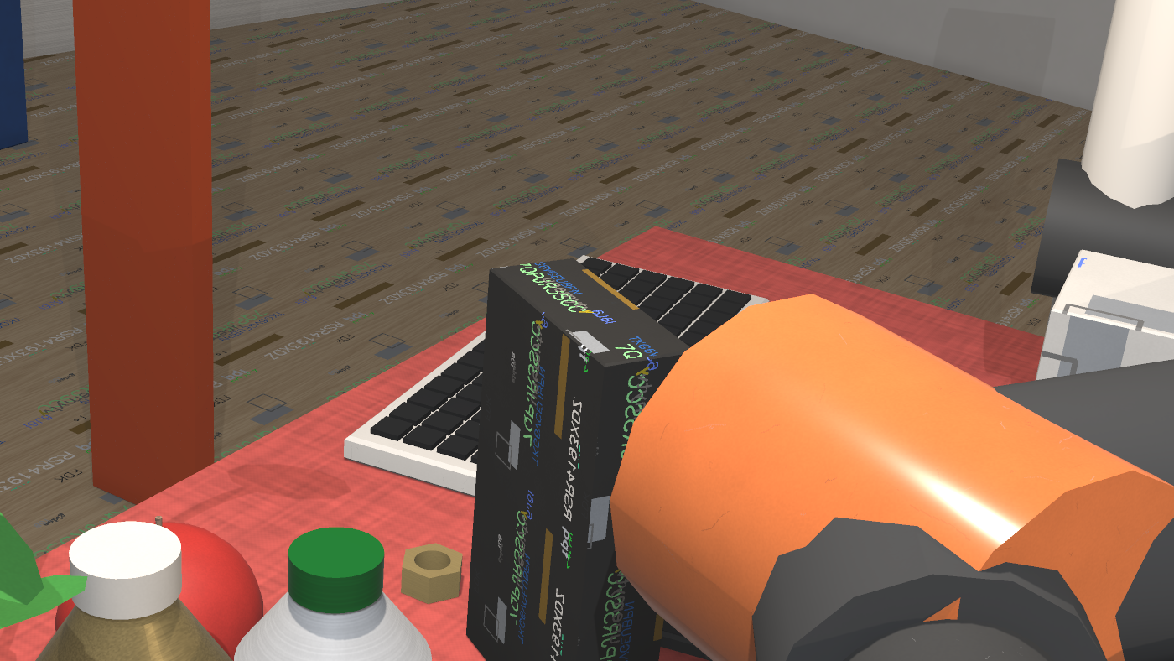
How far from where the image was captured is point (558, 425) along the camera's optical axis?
61.5 cm

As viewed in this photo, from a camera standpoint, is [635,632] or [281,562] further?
[281,562]

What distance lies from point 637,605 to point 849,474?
0.234m

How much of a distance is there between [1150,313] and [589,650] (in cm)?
23.6

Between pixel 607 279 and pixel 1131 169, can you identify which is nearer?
pixel 1131 169

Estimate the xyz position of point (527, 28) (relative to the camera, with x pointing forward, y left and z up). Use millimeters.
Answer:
(4577, 161, 823)

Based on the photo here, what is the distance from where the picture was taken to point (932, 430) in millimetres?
415

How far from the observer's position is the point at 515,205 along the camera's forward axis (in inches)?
129.55

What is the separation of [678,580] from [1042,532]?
0.346 ft

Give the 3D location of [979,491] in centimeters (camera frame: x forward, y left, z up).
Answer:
(39.5, -9.3, -3.8)

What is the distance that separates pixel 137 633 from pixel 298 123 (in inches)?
128.73

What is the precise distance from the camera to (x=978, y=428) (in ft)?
1.358

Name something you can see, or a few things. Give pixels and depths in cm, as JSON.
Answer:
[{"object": "nut", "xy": [431, 573], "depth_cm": 73.7}]

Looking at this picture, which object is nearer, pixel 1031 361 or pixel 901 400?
pixel 901 400

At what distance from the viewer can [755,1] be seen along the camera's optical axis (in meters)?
4.903

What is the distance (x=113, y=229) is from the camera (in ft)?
6.573

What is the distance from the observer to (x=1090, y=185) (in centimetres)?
81.2

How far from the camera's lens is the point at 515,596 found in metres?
0.669
